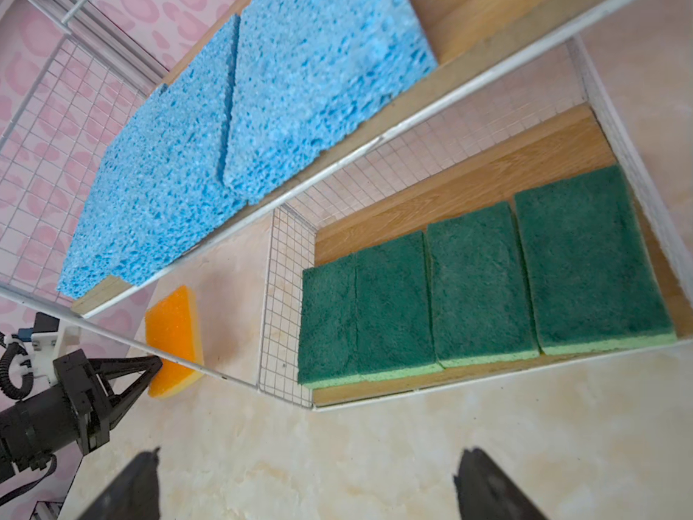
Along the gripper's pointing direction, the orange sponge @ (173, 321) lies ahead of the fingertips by 34.9cm.
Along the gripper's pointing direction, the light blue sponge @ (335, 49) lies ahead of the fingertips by 7.7cm.
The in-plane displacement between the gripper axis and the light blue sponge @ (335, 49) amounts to 1.1cm to the right and 8.0cm up.
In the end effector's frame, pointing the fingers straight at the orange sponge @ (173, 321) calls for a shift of 15.9cm to the left and 22.3cm down.
